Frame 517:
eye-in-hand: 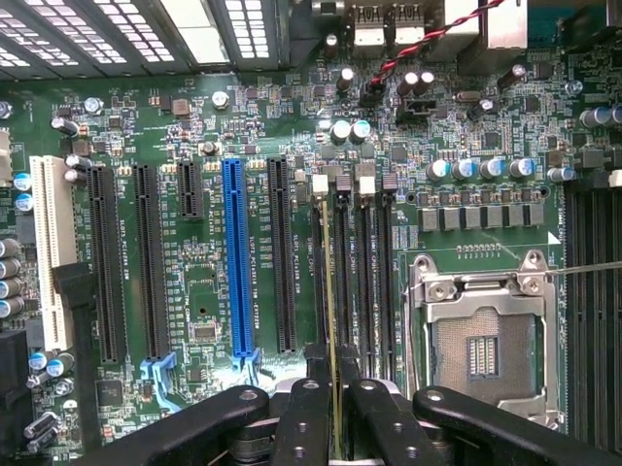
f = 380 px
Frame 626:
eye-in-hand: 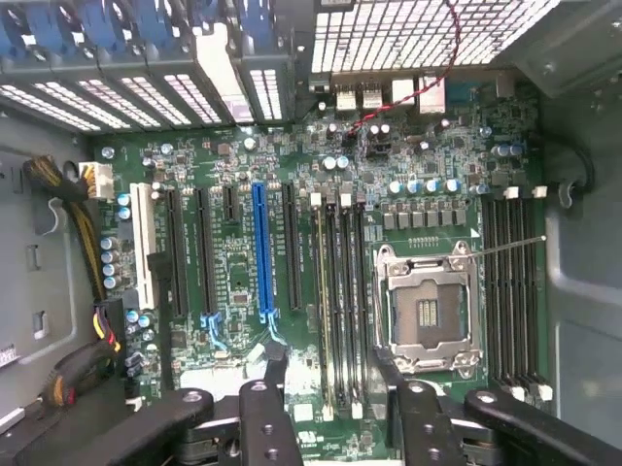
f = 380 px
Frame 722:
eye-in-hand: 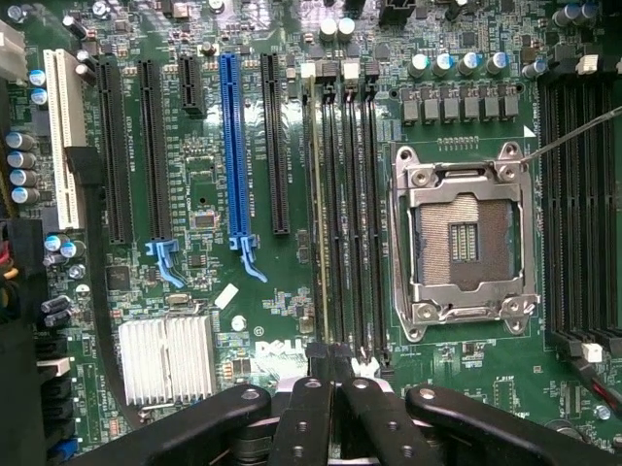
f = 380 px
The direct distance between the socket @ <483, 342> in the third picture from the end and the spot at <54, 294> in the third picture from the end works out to 20 cm.
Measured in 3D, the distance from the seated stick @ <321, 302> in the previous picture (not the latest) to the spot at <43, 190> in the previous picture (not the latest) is 19 cm.
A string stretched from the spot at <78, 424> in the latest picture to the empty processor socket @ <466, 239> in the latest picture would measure 23 cm.
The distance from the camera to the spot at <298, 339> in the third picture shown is 21 cm.
